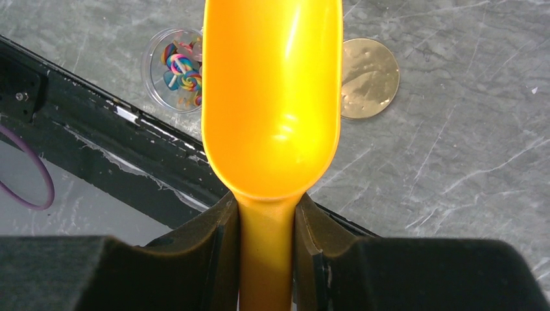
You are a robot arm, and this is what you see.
Q1. Please report the distance between the lens and the flat gold disc near column 369, row 78. (in cm) Roughly is fine. Write numbers in words.
A1. Twenty-nine centimetres

Q2. What's the length of the vector from the flat gold disc near column 369, row 78 to the spot at pixel column 523, row 179? (in cm) Roughly is fine. Write numbers in words.
A2. Twenty centimetres

Q3. Is the spot at pixel column 337, row 122 more distant from the camera than 6 centimetres? Return a boolean.
A3. True

Q4. i need the depth for the spot at pixel column 174, row 35
(in cm) Roughly is fine. Write numbers in words.
A4. Thirty-three centimetres

